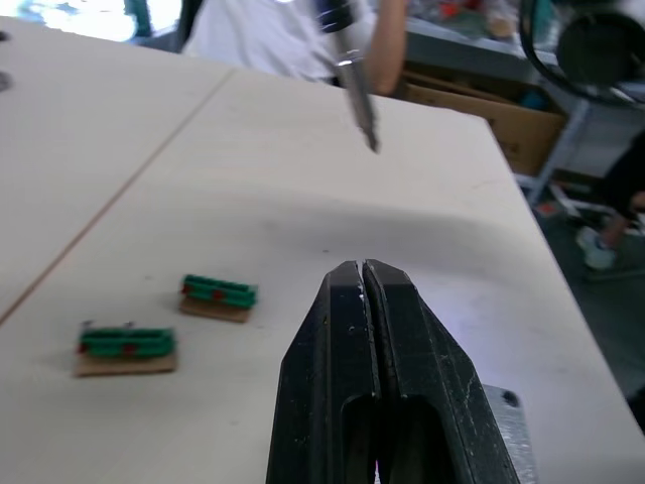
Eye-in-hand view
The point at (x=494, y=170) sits 19 inches from the camera.
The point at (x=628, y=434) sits 9 inches from the camera.
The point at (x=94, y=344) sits 8 inches from the camera.
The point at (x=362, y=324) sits 3 inches from the camera.
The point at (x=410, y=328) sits 3 inches from the camera.
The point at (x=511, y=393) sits 8 inches from the camera.
